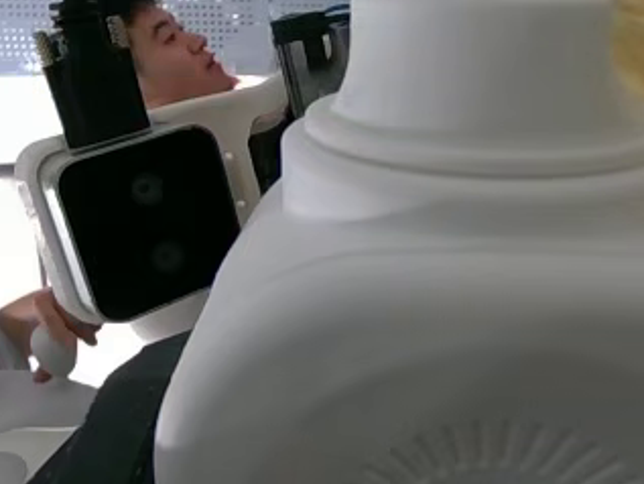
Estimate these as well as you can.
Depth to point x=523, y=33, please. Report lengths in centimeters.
6.0 cm
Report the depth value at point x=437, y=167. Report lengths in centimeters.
6.3 cm
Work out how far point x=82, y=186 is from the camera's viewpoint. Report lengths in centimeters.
17.5 cm
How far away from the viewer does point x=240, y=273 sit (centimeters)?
6.9 cm
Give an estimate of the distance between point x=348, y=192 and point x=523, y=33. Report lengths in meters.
0.019 m
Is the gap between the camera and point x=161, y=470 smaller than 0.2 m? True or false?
True
